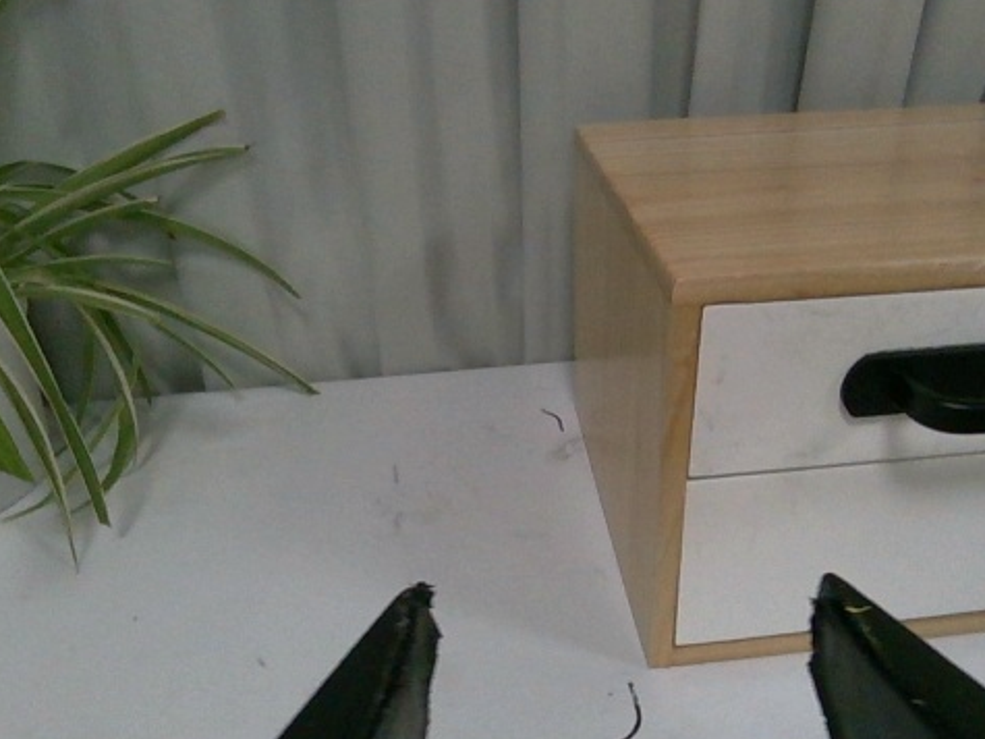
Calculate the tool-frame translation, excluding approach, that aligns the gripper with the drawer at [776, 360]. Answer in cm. 8.9 cm to the right, then 7.6 cm down
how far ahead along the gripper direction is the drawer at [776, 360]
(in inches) 8.2 in
